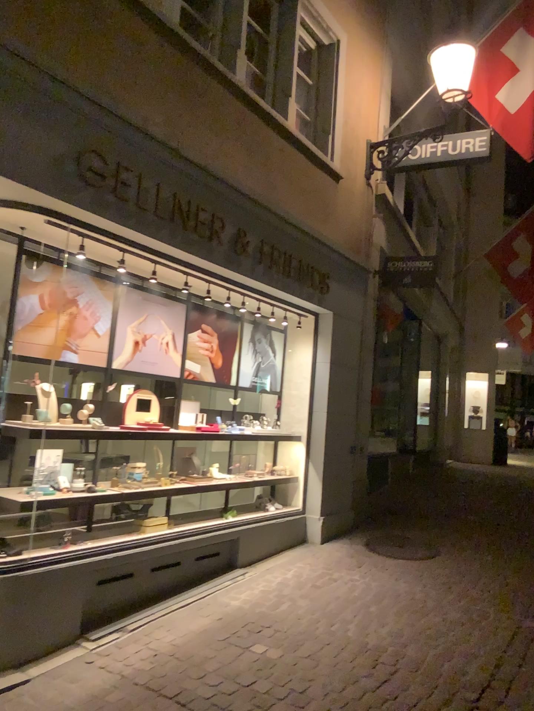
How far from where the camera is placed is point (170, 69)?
12.8ft

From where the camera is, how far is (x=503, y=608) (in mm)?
4211

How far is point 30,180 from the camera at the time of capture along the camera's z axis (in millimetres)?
3045

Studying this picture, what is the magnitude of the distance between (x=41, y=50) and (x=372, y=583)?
13.6ft

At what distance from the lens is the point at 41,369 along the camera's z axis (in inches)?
153

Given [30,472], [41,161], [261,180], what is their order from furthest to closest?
[261,180] → [30,472] → [41,161]

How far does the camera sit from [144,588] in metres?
3.99

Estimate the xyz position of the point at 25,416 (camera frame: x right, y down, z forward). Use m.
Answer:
(-1.47, 0.42, 3.62)

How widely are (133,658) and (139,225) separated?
2.50 meters

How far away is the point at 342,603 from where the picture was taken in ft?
13.5

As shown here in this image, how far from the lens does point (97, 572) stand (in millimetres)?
3637

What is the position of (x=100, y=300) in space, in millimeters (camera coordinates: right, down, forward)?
(-1153, -333, 4117)

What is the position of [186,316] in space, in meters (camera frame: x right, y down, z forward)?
(-0.66, -0.26, 4.92)

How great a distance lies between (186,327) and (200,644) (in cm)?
241

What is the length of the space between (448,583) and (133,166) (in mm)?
3817

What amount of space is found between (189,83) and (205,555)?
345 cm

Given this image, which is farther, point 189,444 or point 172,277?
point 189,444

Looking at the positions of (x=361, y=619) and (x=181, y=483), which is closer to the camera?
(x=361, y=619)

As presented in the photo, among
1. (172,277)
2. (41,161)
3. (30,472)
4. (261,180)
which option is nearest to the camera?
(41,161)

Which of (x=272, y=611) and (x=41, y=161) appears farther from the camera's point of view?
(x=272, y=611)

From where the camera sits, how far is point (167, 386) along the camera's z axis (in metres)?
4.75

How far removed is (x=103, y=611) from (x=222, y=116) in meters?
3.53

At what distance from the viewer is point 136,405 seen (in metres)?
4.49
